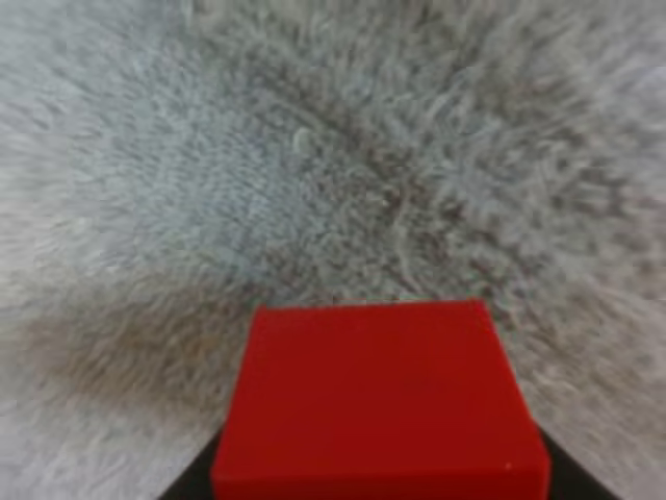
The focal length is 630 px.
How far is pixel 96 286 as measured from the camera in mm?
128

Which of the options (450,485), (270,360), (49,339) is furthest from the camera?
(49,339)

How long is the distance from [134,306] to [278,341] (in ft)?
0.125

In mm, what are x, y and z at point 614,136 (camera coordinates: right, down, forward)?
(47, -21, 111)

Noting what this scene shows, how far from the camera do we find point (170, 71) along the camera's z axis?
10.8 centimetres

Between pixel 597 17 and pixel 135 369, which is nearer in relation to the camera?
pixel 597 17

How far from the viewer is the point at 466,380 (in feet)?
0.318

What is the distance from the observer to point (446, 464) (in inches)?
3.23

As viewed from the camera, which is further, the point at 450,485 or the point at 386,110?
the point at 386,110

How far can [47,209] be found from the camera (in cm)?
12.1

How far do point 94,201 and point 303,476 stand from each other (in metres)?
0.069

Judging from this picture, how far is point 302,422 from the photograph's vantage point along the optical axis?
9.0 cm

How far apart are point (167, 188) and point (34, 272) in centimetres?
3.4

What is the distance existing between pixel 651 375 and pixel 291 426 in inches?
3.41

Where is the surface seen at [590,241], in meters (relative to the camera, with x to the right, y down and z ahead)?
(0.048, -0.004, 0.122)

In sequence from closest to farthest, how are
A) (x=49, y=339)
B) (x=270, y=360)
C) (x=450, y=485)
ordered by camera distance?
(x=450, y=485) < (x=270, y=360) < (x=49, y=339)

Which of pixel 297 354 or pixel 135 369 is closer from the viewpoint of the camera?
pixel 297 354

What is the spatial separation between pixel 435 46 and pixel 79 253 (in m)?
0.077

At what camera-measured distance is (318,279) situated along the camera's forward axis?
4.96 inches

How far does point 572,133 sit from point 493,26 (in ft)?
0.078

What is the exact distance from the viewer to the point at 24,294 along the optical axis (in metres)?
0.129

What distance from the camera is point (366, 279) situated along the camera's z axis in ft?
0.413

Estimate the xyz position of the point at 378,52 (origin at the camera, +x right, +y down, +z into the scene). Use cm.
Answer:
(0.6, -3.4, 10.6)
